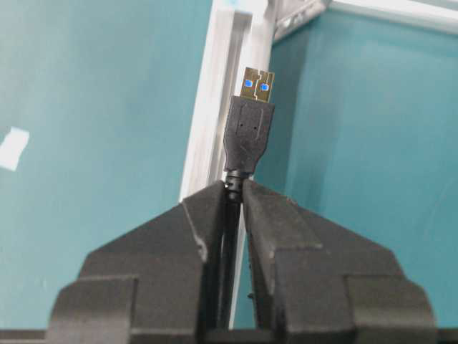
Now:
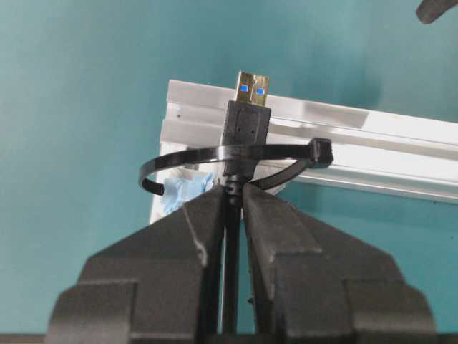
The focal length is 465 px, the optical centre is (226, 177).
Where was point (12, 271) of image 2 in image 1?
[88, 67]
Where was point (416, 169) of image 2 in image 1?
out of view
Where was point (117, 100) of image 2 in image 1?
out of view
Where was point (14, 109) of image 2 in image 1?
out of view
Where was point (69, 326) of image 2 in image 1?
on the gripper
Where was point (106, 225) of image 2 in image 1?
[168, 36]
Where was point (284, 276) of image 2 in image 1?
on the gripper
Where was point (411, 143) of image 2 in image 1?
out of view
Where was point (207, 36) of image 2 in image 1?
out of view
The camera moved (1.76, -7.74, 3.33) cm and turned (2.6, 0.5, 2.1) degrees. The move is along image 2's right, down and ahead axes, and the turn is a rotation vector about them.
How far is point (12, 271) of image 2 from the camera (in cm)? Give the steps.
In image 1: (88, 67)
Lens distortion: small
Without the rotation = (88, 67) rotated by (-2.6, -0.5, -2.1) degrees = (81, 94)
Parallax in y = 94 - 271 = -177 px
Pixels from centre = 94 - 177 = -83 px
Depth = (focal length × move down - pixels from centre × move ahead) / parallax = (465 × (-7.74) - (-83) × 3.33) / (-177) = (-3599.1 - (-276.39)) / (-177) = -3322.71 / (-177) = 18.8 cm
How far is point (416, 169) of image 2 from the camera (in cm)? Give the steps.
In image 1: out of view, so can't triangulate
Estimated depth ≈ 18.9 cm
